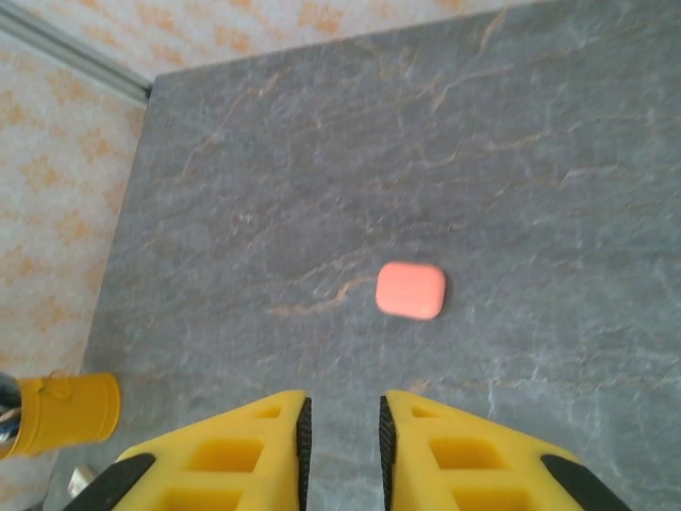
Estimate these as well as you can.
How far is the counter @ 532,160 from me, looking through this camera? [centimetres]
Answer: Approximately 33.1 cm
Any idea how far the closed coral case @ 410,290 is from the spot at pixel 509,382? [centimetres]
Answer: Approximately 10.2 cm
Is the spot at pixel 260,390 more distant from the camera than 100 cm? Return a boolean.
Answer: False
